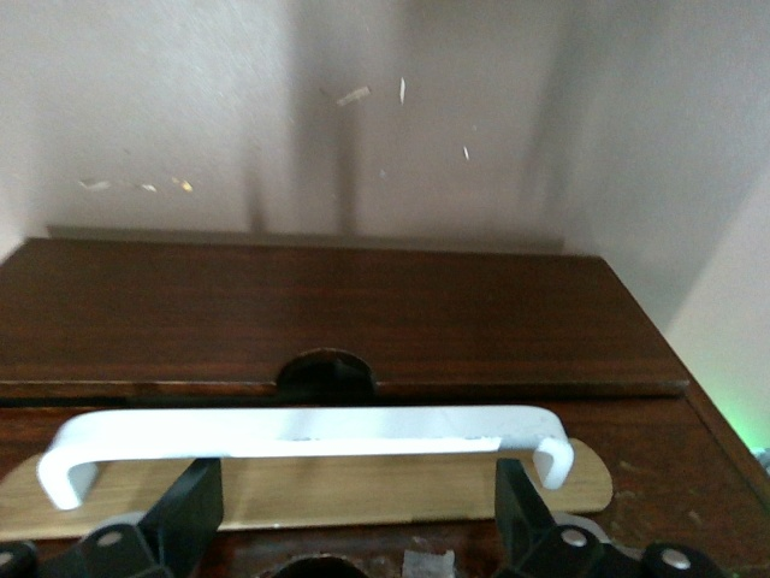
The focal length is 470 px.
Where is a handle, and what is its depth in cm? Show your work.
Pixel: (118, 434)
Opposite edges: (38, 461), (567, 439)
Apparent size = √((567 − 38)² + (461 − 439)²) = 529 px
Physical size ≈ 15.8 cm
Distance = focal length × physical size / apparent size = 470 × 15.8 / 529 = 14.0 cm
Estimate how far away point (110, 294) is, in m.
0.22
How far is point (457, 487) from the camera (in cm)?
15.9
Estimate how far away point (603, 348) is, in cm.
21.0
